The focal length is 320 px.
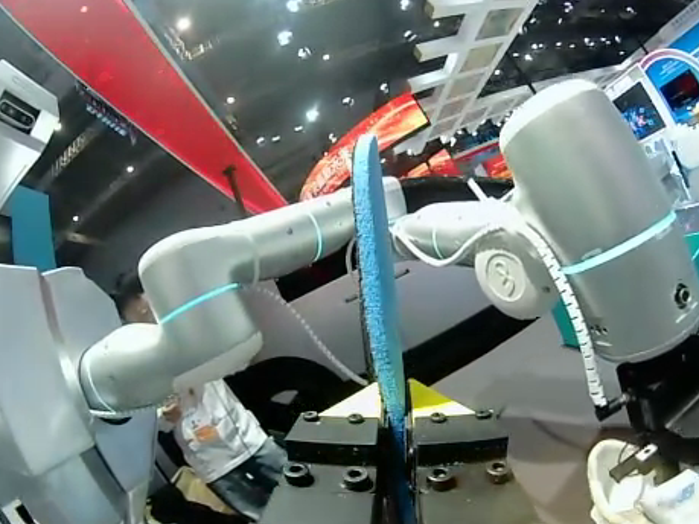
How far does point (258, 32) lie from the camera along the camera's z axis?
4.43 meters

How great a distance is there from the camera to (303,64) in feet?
17.55

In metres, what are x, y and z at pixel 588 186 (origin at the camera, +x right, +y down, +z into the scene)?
(0.134, -0.044, 0.143)

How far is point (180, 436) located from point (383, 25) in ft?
21.79

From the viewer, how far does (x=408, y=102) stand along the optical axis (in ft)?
21.66

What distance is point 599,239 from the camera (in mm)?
145

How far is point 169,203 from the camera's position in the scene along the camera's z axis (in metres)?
6.41

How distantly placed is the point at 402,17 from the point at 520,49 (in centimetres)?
330.8

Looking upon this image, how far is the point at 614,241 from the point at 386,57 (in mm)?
7083

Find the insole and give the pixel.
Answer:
(376, 311)

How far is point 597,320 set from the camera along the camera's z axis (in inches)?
6.19

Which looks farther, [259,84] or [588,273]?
[259,84]

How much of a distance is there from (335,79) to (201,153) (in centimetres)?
311.5

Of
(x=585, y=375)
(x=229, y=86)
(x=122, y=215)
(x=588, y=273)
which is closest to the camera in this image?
(x=588, y=273)

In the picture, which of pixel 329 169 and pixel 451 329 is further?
pixel 329 169

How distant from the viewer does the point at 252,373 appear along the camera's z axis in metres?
2.71

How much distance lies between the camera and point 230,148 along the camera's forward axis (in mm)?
6158

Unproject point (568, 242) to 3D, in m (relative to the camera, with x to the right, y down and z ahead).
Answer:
(0.135, -0.012, 0.167)
